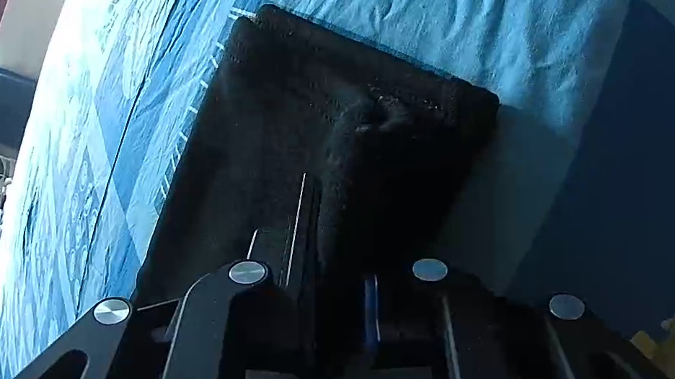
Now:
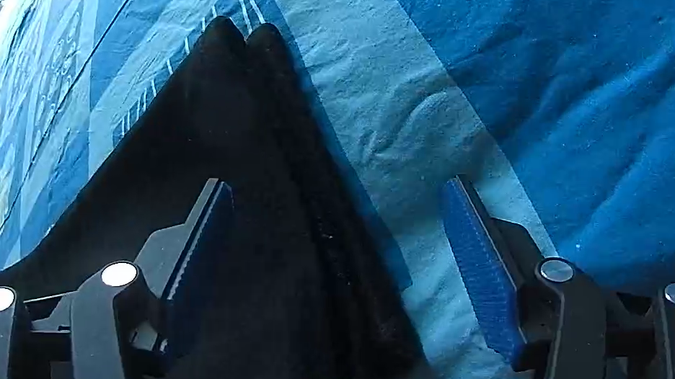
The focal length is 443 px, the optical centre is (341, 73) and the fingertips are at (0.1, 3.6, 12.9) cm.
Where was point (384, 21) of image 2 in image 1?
out of view
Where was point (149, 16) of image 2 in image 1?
[158, 99]
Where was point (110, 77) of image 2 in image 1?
[136, 171]
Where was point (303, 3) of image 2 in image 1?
out of view
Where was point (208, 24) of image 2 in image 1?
[220, 48]
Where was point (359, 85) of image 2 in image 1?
out of view
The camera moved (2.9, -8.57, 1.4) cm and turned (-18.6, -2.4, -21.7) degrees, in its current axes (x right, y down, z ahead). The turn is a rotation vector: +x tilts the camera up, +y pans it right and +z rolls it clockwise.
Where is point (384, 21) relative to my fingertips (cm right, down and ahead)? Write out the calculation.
Same point in image 1: out of view, so can't triangulate
Depth by eye ≈ 14.7 cm
Right of the camera = (x − centre x) × depth ÷ focal length = (384 − 341) × 14.7 ÷ 443 = 1.4 cm
Down from the camera = (y − centre y) × depth ÷ focal length = (21 − 73) × 14.7 ÷ 443 = -1.7 cm
Offset = (right, down, depth) − fingertips = (1.4, -1.7, 14.7) − (0.1, 3.6, 12.9) = (1.3, -5.3, 1.8) cm
Between the fingers? no
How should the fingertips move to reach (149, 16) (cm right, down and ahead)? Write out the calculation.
Same point in image 1: (158, 99)
Lens distortion: large, but it has little effect on this depth
With the camera's turn undone = (158, 99) rotated by (18.6, 2.4, 21.7) degrees = (200, -114)
Parallax in y = -114 − 16 = -130 px
Pixels from centre = -114 − 73 = -187 px
Depth = (focal length × move down − pixels from centre × move ahead) ÷ parallax = (443 × (-8.57) − (-187) × 1.4) ÷ (-130) = (-3796.51 − (-261.8)) ÷ (-130) = -3534.71 ÷ (-130) = 27.2 cm
Right of the camera ≈ -12.7 cm
Down from the camera ≈ -3.8 cm
Offset = (right, down, depth) − fingertips = (-12.7, -3.8, 27.2) − (0.1, 3.6, 12.9) = (-12.8, -7.4, 14.3) cm
Between the fingers? no
